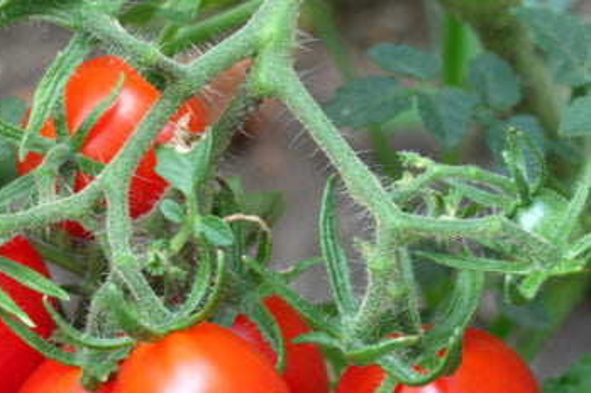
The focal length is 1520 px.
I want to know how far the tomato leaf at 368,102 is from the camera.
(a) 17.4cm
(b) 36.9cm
(b)

